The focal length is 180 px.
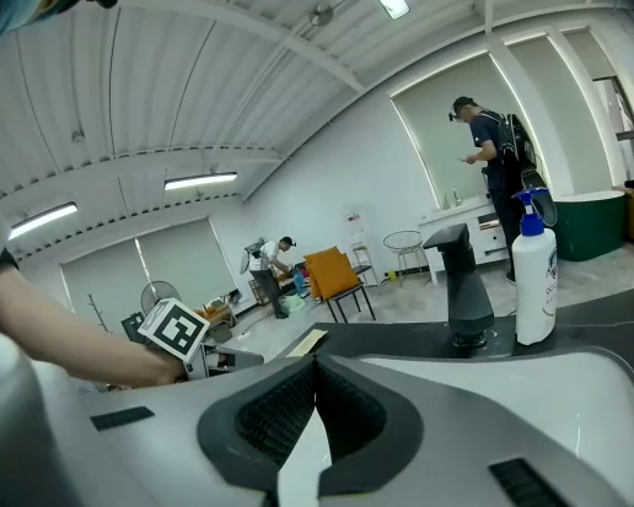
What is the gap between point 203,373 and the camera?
0.205 meters

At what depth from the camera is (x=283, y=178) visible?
12.214 feet

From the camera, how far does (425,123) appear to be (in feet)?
6.550

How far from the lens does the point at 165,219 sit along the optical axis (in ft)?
10.929

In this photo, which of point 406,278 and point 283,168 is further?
point 283,168

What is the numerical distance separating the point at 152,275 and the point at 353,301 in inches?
155.35

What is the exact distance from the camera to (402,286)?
2335mm

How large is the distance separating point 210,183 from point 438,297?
433.3cm

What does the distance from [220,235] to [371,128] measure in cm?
386.3

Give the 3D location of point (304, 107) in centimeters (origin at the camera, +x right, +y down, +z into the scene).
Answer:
(-18.7, -220.1, 239.2)

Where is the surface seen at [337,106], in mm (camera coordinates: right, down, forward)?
(307, -2232, 2396)

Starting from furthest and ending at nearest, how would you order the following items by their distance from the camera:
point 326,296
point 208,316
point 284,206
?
point 284,206 > point 208,316 > point 326,296

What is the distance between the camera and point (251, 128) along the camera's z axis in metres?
2.421

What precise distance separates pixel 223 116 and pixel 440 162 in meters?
2.847

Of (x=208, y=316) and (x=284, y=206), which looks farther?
(x=284, y=206)

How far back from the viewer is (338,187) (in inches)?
118.19

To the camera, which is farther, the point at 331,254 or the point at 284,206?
the point at 284,206

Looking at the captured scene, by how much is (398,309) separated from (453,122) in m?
2.451

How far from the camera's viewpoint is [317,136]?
2.980 metres

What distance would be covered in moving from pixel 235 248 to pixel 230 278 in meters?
0.743

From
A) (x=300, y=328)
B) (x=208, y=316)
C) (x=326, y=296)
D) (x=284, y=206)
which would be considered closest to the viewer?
(x=326, y=296)

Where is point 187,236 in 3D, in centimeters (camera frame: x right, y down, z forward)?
(-294.5, -42.3, 370.0)

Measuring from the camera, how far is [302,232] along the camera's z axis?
3744 millimetres
